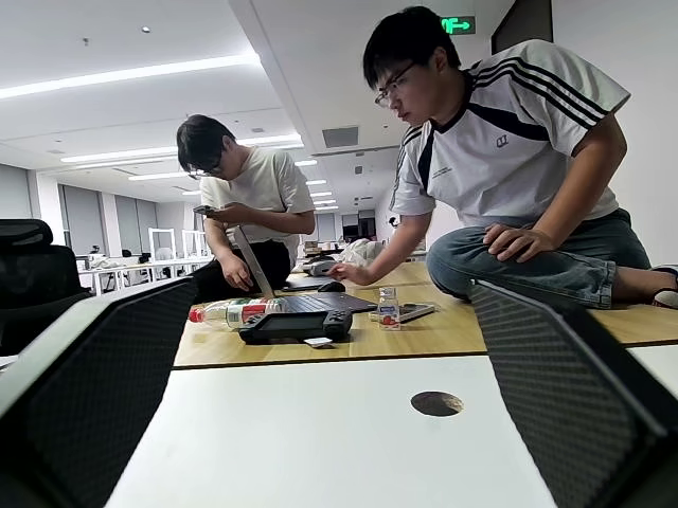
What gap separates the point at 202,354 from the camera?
1.795ft

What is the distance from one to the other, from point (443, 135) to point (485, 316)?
0.91m

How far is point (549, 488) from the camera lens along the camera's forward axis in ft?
0.21

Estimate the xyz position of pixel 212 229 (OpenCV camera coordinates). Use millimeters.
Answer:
(-518, -173, 1294)

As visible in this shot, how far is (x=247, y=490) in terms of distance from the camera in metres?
0.23

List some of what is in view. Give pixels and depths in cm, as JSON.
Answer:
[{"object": "wooden table", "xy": [445, 333], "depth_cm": 55.8}, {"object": "plastic bottle", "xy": [228, 312], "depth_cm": 68.2}]

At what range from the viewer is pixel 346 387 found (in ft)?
1.24

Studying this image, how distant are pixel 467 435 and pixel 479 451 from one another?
20 mm

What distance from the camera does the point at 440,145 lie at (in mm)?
897

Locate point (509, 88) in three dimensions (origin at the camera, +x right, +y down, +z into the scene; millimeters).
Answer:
(396, -432, 756)

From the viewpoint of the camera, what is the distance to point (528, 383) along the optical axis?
6.9 centimetres

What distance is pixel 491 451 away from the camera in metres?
0.25

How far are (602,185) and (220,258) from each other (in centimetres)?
116.0

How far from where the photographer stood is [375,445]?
270 mm

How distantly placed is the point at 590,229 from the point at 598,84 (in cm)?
33.3

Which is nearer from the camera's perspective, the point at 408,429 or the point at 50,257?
the point at 408,429

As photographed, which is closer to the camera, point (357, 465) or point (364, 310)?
point (357, 465)
